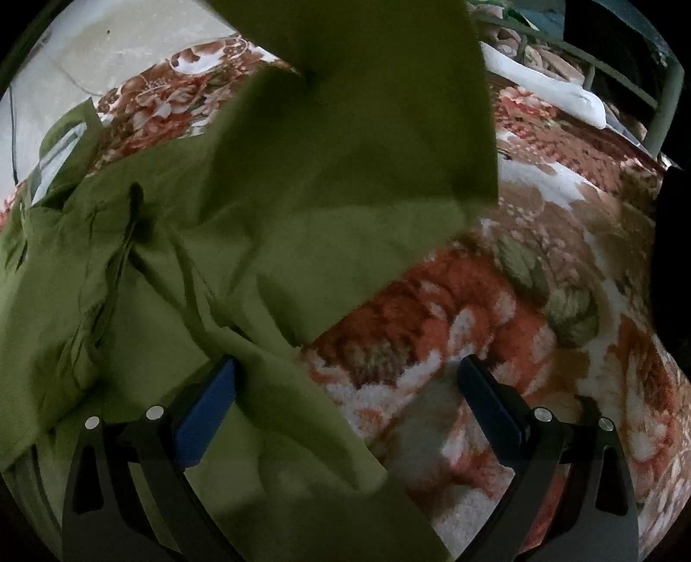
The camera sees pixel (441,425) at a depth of 4 inches.
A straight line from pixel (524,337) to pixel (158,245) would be 8 inches long.
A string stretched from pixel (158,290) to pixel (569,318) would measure 9 inches.
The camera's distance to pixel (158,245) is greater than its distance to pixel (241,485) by 2 inches.
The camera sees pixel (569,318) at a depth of 4 inches.
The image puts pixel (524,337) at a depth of 4 inches.
